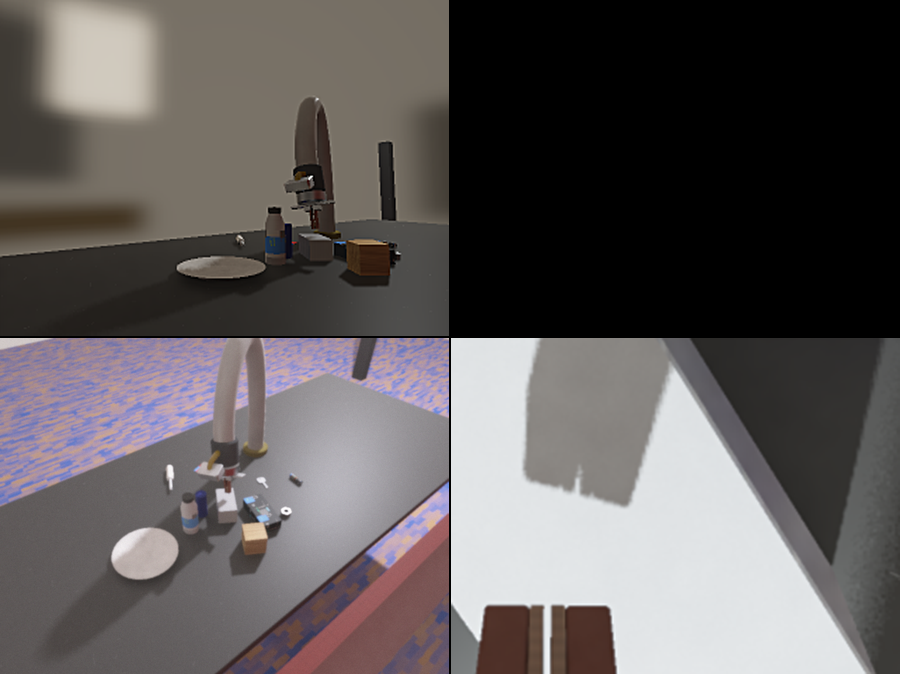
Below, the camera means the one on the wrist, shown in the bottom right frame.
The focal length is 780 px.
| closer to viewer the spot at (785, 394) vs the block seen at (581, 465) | block seen at (581, 465) |
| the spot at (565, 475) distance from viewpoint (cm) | 11.9 |
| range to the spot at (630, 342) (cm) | 11.1 |
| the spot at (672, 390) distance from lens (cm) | 11.4 |
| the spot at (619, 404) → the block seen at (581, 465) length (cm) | 1.1 |
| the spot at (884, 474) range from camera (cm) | 16.7 |
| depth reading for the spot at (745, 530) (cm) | 12.1 |
